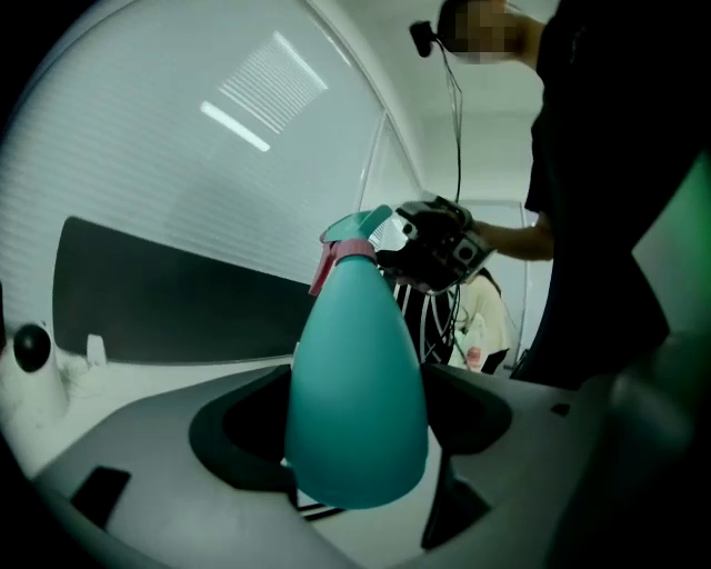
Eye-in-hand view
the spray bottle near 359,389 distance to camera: 5.8 cm
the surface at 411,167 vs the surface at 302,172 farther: the surface at 411,167
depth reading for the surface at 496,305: 55.4 cm
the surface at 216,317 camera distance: 31.5 cm
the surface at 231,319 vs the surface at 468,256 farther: the surface at 231,319
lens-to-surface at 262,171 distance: 39.7 cm
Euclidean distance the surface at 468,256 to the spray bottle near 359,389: 22.2 cm
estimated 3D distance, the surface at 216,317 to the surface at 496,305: 91.2 cm
